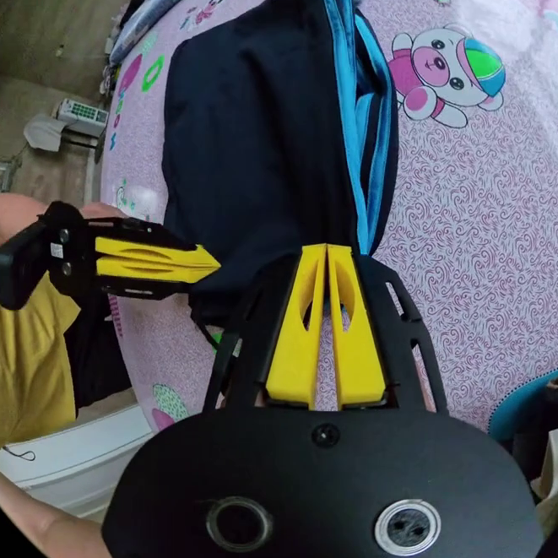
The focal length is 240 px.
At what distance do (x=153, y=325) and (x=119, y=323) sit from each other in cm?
26.3

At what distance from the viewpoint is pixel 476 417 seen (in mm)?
215

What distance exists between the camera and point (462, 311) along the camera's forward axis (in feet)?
0.725

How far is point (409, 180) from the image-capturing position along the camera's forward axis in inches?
9.29

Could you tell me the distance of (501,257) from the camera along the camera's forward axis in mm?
188

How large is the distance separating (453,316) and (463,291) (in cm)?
3.1

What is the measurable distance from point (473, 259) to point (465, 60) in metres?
0.277

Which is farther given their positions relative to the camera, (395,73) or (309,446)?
(395,73)

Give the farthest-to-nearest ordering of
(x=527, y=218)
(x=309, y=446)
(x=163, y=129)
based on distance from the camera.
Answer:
(x=163, y=129) > (x=527, y=218) > (x=309, y=446)

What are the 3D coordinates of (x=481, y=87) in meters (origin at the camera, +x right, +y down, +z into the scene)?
(0.247, -0.239, 0.159)

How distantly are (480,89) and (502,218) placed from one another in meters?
0.175

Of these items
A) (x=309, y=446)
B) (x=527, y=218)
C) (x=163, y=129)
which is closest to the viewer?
(x=309, y=446)

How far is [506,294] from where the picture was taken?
18.9 cm

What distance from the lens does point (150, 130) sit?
526mm

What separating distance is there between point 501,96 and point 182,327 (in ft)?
2.176

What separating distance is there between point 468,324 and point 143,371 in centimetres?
78.1

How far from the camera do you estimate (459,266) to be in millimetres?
218

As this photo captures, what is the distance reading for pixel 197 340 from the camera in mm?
455

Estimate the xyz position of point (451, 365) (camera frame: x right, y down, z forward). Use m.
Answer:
(0.205, 0.114, 0.232)

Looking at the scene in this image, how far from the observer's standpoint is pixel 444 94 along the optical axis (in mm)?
190

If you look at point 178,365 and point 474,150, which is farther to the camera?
point 178,365

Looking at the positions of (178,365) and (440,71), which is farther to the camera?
(178,365)

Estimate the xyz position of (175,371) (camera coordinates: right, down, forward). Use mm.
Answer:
(-248, 219, 523)
